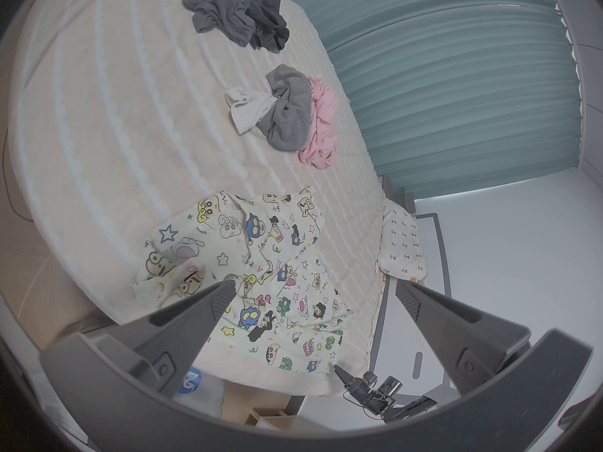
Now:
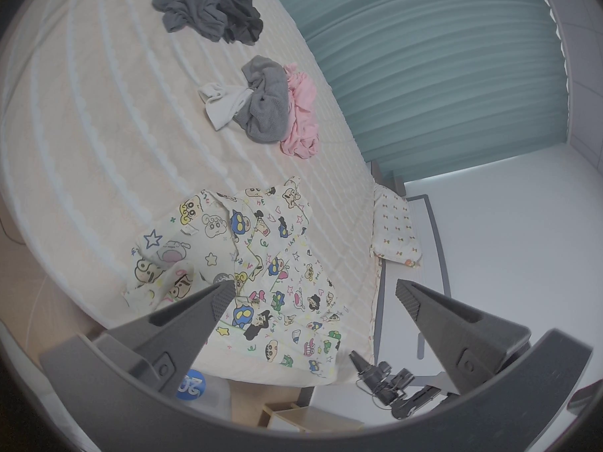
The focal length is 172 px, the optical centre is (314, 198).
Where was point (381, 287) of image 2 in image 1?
[383, 302]
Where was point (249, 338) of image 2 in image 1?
[252, 340]
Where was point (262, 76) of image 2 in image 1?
[286, 85]
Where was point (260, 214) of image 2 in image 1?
[275, 219]
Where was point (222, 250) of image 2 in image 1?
[234, 251]
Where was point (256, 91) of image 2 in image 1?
[280, 99]
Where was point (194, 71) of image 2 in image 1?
[222, 74]
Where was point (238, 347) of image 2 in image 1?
[240, 348]
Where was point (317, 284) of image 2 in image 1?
[323, 292]
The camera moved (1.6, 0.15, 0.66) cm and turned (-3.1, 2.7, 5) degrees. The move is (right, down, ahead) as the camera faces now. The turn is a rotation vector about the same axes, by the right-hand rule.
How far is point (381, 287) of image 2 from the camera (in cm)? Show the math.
Match in image 1: (383, 302)
Lens distortion: too large to triangulate
Estimated depth: about 104.7 cm
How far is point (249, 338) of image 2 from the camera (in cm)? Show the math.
Match in image 1: (252, 340)
Lens distortion: too large to triangulate
Estimated depth: about 24.8 cm
